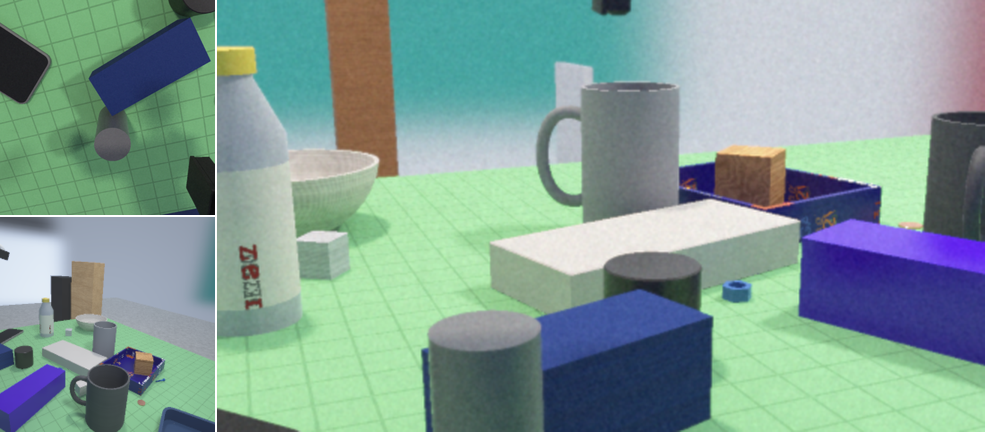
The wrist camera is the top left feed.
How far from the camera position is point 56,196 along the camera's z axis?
34.1cm

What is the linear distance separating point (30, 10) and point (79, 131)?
0.509 ft

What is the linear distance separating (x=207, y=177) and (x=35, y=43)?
237 mm

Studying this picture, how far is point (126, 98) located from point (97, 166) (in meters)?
0.123

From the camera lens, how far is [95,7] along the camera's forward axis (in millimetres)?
265

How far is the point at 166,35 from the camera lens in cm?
22.7

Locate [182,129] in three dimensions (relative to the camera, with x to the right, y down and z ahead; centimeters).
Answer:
(9.5, 2.8, 30.6)

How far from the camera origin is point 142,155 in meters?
0.318

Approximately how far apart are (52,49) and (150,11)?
0.119 meters

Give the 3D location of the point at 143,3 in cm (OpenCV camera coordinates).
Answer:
(3.9, -11.4, 26.2)

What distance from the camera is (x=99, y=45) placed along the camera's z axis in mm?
277

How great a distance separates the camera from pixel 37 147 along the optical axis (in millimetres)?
318

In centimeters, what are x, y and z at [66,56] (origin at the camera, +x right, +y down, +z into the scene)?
(-4.9, -6.0, 28.1)

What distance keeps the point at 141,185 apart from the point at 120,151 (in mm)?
124

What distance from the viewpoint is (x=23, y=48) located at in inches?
10.69

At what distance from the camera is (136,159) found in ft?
1.051

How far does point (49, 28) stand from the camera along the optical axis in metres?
0.272

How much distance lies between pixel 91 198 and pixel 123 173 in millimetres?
62
